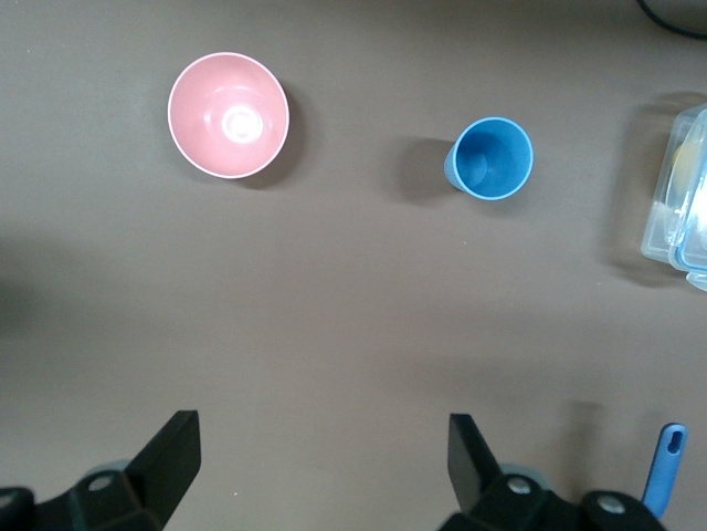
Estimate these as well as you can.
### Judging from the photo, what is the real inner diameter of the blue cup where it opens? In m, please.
Approximately 0.078 m.

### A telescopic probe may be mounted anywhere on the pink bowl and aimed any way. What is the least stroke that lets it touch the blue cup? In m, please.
Approximately 0.179 m.

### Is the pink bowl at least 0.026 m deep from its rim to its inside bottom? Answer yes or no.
Yes.

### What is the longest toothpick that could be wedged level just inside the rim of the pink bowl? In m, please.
Approximately 0.124 m.

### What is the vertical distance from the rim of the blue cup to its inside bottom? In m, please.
Approximately 0.101 m.

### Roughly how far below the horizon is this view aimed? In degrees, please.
Approximately 81°.

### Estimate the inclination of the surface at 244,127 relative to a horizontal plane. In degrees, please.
Approximately 3°.

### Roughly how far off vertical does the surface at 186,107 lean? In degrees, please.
Approximately 35°.

